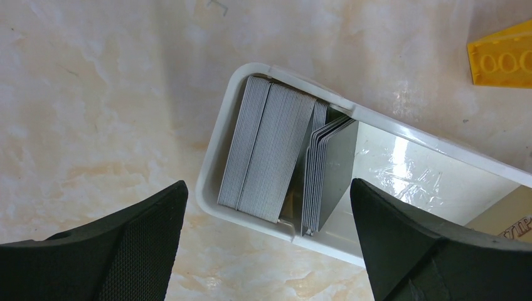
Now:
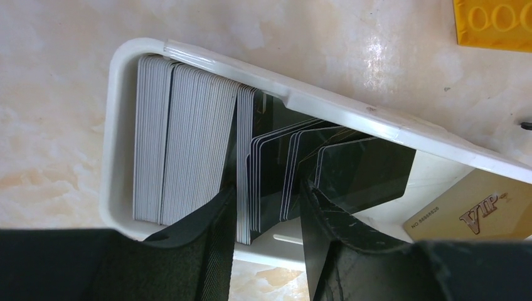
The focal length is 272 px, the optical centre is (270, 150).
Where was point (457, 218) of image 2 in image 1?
hidden
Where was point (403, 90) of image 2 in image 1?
[427, 119]
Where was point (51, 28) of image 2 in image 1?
[159, 55]
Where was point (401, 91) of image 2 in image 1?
[425, 120]
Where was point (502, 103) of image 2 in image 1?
[517, 137]
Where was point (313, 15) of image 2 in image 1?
[354, 55]
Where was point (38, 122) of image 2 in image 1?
[132, 123]
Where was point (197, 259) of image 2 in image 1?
on the gripper
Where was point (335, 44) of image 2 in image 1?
[370, 79]
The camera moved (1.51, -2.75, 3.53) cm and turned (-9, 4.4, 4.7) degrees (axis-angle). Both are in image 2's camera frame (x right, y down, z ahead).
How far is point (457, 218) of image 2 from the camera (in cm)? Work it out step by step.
In image 1: hidden, so can't triangulate
Estimated depth ≈ 19.4 cm
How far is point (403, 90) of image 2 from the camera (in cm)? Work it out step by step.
In image 1: (427, 119)
Lens distortion: small
With the camera's turn undone = (427, 119) rotated by (9, -4.4, -4.7) degrees = (400, 65)
Disparity in y = 65 − 90 = -25 px
Pixels from centre = 65 − 150 = -85 px
Depth = (focal length × move down − pixels from centre × move ahead) ÷ disparity = (272 × (-2.75) − (-85) × 3.53) ÷ (-25) = (-748 − (-300.05)) ÷ (-25) = -447.95 ÷ (-25) = 17.9 cm
